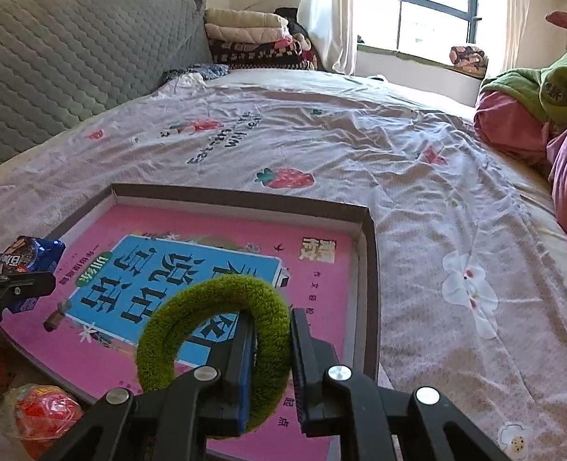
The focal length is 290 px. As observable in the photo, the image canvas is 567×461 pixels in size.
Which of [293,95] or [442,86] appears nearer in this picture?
[293,95]

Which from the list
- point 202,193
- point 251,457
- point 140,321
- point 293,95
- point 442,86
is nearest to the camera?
point 251,457

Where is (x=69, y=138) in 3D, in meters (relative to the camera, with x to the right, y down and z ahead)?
(-0.513, -0.232, 0.529)

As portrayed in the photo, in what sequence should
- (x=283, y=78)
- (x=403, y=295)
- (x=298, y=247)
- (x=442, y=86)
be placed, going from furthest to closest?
1. (x=442, y=86)
2. (x=283, y=78)
3. (x=298, y=247)
4. (x=403, y=295)

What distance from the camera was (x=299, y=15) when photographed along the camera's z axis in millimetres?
1990

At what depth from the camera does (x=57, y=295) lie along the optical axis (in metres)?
0.197

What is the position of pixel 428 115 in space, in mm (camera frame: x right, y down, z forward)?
(402, -321, 681)

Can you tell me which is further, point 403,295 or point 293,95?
point 293,95

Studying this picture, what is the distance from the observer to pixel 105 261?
0.238 metres

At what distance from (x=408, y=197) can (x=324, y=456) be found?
1.033 ft

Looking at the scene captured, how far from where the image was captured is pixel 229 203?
0.292 m

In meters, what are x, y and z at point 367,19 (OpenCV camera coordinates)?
(0.943, -2.336, 2.461)

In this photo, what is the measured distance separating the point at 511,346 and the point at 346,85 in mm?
1199

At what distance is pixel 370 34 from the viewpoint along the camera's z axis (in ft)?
8.359

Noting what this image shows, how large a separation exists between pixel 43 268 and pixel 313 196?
294 mm

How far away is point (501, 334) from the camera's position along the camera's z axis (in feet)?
0.590

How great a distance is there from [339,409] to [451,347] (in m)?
0.154

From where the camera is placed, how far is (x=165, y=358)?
113mm

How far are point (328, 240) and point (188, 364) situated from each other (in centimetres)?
16.4

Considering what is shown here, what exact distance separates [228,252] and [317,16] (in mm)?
2515

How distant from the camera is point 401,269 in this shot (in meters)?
0.242

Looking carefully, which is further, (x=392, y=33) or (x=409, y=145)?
(x=392, y=33)

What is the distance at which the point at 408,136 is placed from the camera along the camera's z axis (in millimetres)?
533
